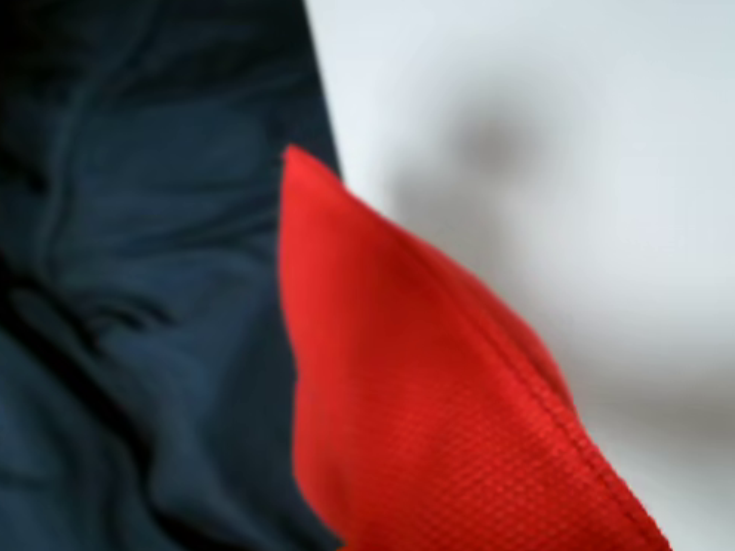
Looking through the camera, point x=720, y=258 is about 19.8 cm away.
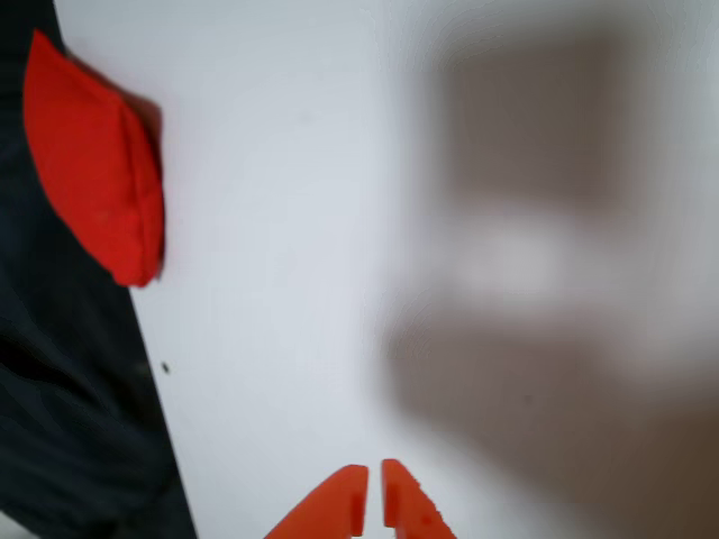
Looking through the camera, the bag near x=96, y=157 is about 17.0 cm away.
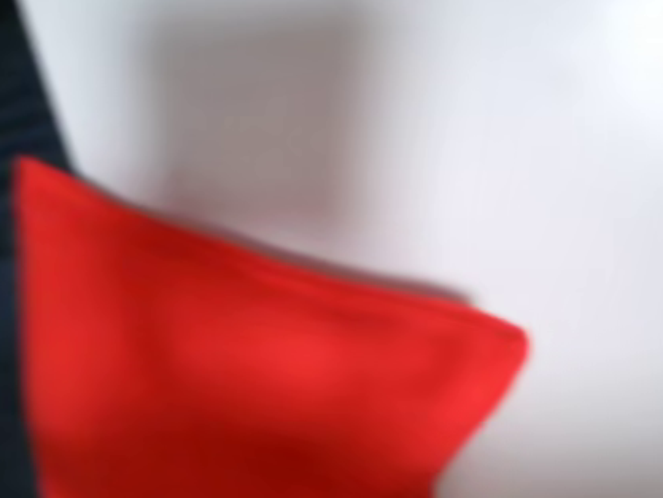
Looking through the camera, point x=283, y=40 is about 11.9 cm away.
